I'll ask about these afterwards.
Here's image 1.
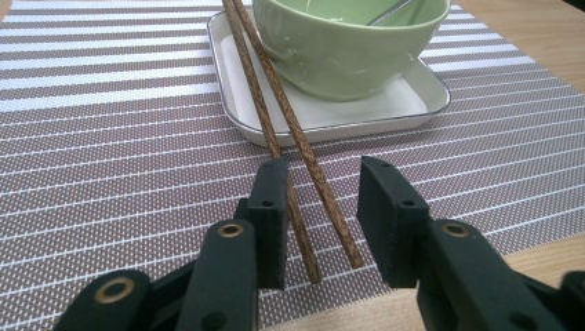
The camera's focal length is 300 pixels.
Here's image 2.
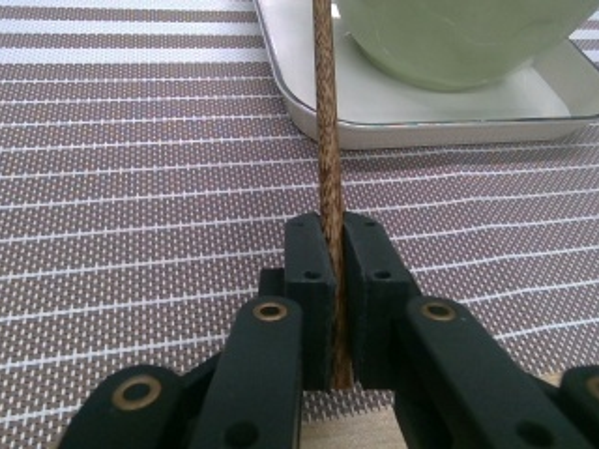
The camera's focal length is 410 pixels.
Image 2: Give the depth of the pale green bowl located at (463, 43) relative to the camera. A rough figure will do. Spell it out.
one hundred fifty-three millimetres

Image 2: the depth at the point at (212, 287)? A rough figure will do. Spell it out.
one hundred twenty millimetres

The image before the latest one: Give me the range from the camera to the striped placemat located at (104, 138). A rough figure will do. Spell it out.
one hundred seventy-one millimetres

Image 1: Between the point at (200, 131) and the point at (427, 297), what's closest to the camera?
the point at (427, 297)

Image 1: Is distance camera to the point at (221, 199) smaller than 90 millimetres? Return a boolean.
false

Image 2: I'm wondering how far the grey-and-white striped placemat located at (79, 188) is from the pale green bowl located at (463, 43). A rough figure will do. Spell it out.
one hundred forty-seven millimetres

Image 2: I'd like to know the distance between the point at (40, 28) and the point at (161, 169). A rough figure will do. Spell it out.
one hundred three millimetres

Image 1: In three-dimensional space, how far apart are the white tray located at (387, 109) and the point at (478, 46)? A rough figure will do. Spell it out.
one hundred sixty millimetres

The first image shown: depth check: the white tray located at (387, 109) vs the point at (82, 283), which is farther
the white tray located at (387, 109)

